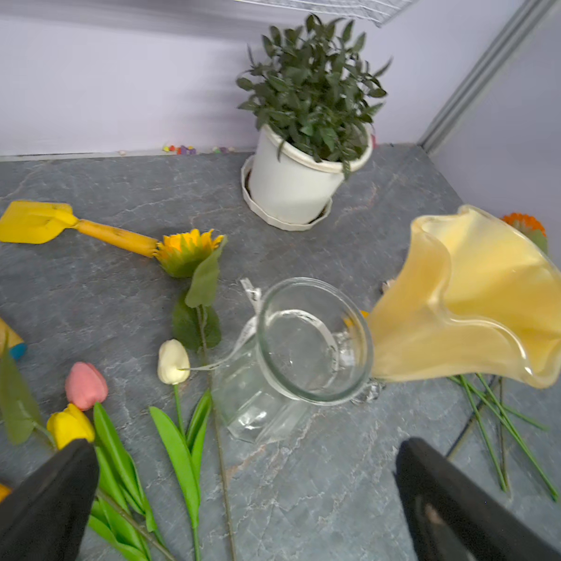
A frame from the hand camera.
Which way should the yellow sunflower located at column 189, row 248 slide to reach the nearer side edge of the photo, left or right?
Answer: Left
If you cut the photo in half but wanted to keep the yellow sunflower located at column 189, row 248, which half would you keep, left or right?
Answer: Left
